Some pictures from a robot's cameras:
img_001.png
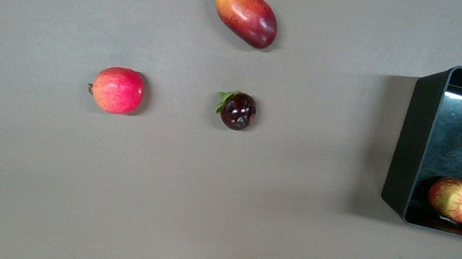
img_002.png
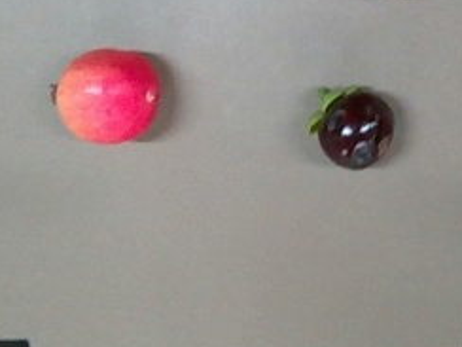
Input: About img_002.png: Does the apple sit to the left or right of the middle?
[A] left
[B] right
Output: A
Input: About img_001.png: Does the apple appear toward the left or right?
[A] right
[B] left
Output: A
